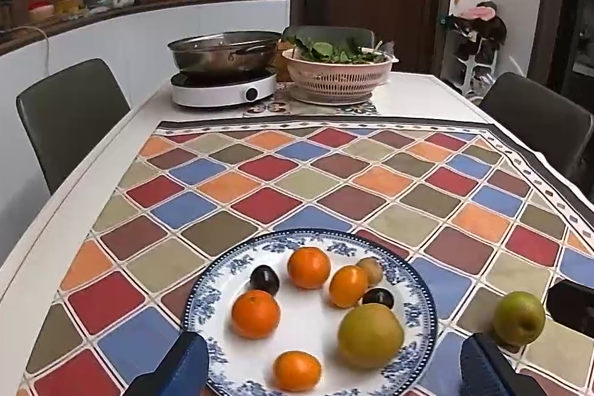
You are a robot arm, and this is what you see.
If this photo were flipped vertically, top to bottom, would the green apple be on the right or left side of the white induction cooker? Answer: right
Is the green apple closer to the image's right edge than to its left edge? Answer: yes
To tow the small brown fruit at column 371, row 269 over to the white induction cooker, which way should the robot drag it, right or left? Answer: left
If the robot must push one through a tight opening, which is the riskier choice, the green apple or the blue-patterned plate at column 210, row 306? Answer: the blue-patterned plate
